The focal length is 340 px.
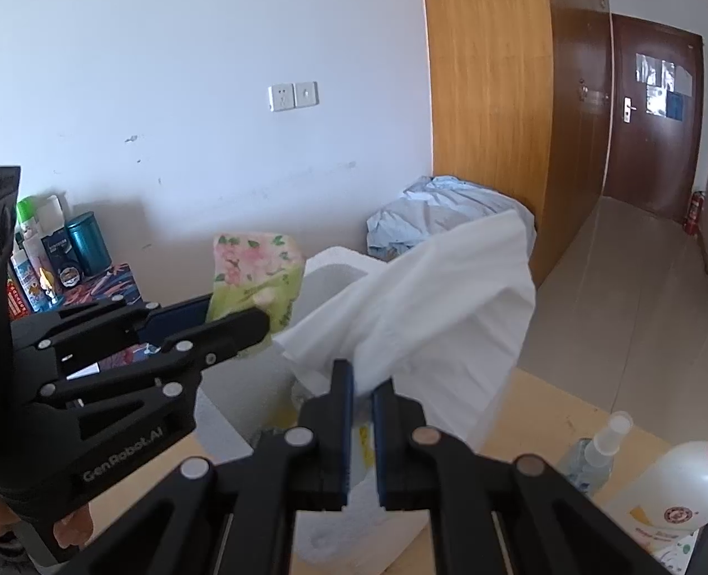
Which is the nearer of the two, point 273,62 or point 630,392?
point 273,62

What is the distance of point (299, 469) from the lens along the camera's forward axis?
7.4 cm

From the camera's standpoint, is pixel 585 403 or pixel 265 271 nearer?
pixel 265 271

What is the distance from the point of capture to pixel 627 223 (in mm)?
2326

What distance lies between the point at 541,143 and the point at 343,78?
824 millimetres

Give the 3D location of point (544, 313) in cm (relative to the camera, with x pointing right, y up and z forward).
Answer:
(95.7, -13.4, 153.0)

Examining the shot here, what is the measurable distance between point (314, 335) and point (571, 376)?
145.5 cm

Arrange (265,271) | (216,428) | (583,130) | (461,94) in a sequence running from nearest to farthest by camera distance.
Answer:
(216,428)
(265,271)
(461,94)
(583,130)

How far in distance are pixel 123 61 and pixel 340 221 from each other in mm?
977

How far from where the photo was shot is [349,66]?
1059mm

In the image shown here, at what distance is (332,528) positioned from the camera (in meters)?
0.106

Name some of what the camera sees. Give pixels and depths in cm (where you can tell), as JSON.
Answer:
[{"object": "white cloth", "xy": [432, 304], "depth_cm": 11.7}, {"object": "table", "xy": [543, 404], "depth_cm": 31.1}, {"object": "whole red-capped pump bottle", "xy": [677, 494]}, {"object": "clear spray bottle", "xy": [595, 450]}]

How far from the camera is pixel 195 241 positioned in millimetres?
947

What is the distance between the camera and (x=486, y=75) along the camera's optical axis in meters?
1.158

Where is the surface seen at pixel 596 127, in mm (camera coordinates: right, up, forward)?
(1792, 1181, 1846)

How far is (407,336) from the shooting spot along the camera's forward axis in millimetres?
112

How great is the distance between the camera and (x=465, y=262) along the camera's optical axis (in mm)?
124

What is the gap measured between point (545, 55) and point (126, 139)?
4.739 ft
